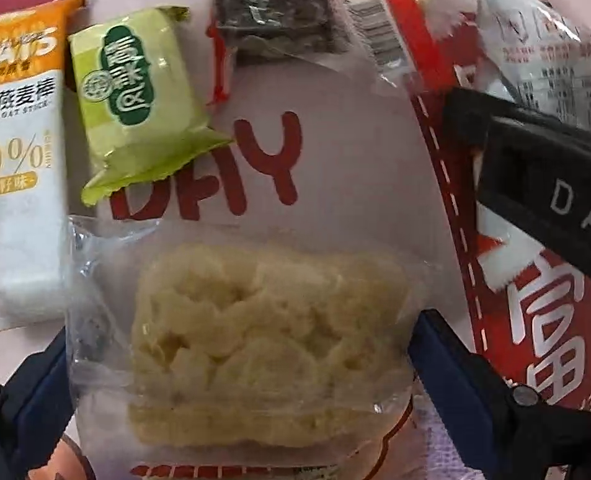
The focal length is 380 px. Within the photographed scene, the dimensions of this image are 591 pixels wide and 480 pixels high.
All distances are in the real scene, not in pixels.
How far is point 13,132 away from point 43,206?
27 mm

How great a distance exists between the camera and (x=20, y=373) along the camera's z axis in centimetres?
6.8

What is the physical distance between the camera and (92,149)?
0.096 metres

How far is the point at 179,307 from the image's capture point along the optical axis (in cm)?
8.4

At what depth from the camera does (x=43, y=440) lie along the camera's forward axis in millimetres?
63

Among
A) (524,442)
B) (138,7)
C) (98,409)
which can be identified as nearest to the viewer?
(524,442)

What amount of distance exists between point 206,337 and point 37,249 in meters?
0.057

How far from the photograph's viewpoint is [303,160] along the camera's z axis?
12.4 centimetres

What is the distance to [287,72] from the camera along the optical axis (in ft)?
0.411

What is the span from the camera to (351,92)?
0.130 m

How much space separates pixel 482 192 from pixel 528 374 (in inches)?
3.73

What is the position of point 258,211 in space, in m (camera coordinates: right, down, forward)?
(-0.012, -0.009, 0.120)

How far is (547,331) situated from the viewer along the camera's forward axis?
13.9 centimetres

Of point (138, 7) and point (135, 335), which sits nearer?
point (135, 335)

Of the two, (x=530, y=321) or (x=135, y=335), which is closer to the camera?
(x=135, y=335)

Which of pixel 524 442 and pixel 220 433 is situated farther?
pixel 220 433

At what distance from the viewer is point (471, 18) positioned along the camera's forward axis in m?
0.146

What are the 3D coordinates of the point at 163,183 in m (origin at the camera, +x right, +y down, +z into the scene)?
(-0.041, -0.017, 0.114)

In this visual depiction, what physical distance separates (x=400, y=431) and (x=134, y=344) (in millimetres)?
97

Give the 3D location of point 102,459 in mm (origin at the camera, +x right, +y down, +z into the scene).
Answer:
(-63, 77, 103)

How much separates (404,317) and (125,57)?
113 mm

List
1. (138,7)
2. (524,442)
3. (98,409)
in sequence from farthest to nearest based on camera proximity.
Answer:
1. (138,7)
2. (98,409)
3. (524,442)

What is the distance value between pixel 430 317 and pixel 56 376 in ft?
0.322
